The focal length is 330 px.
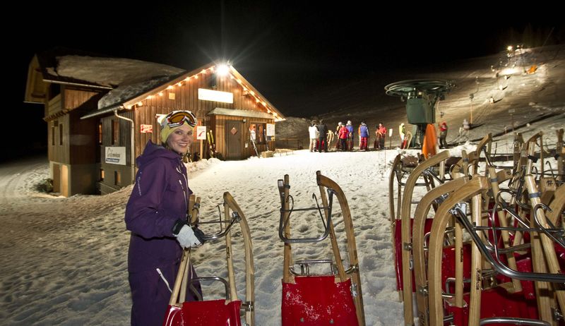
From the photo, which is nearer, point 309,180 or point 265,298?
point 265,298

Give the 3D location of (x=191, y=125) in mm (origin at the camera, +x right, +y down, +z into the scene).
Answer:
(-812, -336, 2914)

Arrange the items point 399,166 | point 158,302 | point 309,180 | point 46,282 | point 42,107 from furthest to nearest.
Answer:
point 42,107
point 309,180
point 46,282
point 399,166
point 158,302

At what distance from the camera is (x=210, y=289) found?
432 cm

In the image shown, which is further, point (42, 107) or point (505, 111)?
point (42, 107)

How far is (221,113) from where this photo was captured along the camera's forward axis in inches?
768

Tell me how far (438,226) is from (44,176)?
34242 millimetres

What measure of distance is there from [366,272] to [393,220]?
110cm

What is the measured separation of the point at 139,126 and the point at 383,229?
14.8 m

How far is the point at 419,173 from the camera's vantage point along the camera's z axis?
269 cm

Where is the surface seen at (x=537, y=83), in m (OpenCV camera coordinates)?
(24.04, -7.50, 30.98)

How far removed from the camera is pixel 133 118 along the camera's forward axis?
55.7 feet

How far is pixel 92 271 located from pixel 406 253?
5312 mm

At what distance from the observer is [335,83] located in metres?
62.9

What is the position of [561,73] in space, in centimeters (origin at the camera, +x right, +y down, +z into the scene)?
(2824, -905, 3325)

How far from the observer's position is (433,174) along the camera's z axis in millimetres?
3062

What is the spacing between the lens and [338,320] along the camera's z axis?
2.51 meters

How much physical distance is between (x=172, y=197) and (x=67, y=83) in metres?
21.2

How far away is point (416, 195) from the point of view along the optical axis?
802 centimetres

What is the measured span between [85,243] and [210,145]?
1240 centimetres

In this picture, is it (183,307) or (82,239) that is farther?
(82,239)

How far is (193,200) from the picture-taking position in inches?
110

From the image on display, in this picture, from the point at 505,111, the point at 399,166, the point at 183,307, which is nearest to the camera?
the point at 183,307
